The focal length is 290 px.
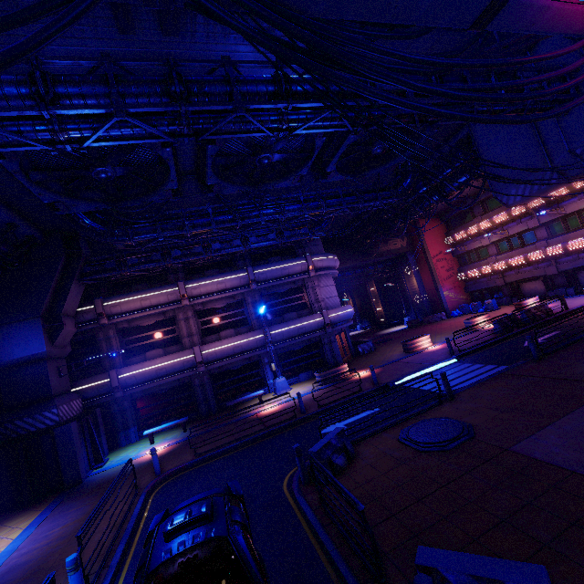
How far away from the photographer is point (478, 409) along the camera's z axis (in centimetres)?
979

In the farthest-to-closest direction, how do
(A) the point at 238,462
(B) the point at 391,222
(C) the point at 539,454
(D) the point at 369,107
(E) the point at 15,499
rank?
1. (B) the point at 391,222
2. (E) the point at 15,499
3. (A) the point at 238,462
4. (D) the point at 369,107
5. (C) the point at 539,454

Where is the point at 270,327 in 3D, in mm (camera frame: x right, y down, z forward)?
(-1589, 2604, 21641)

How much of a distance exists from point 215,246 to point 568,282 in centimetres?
3084

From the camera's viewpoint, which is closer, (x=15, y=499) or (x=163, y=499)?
(x=163, y=499)

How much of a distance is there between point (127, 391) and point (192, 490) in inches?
425

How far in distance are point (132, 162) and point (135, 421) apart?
51.9ft

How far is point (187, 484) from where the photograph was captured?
10.8 m

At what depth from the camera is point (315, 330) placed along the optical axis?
2281 centimetres

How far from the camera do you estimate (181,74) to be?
21.0 feet

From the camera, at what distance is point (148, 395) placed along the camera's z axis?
64.2ft

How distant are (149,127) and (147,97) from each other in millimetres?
619

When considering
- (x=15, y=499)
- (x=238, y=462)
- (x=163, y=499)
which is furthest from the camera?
(x=15, y=499)

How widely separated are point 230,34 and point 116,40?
298 centimetres

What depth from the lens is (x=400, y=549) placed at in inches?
208

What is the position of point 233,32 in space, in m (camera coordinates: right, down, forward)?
(-1.65, -7.27, 8.17)

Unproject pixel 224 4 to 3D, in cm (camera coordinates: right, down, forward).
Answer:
(-81, -346, 351)

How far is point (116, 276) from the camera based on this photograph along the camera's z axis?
17.2 metres

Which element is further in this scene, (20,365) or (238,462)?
(20,365)

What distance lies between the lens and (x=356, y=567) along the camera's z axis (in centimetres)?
518

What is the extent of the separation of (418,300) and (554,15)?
1366 inches

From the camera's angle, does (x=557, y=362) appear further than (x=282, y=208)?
No

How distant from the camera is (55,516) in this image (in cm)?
1088
